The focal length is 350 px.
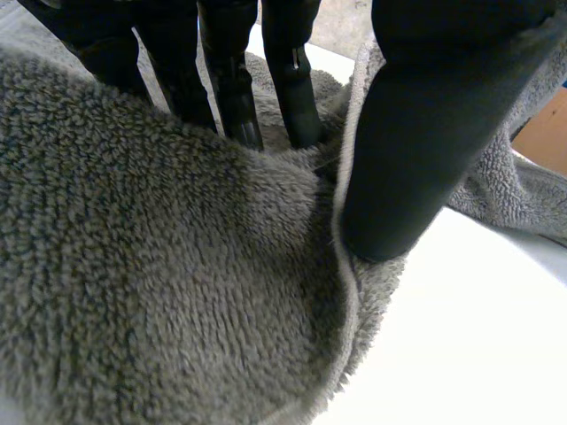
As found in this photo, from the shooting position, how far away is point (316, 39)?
0.756 metres

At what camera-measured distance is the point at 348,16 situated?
2.448 ft
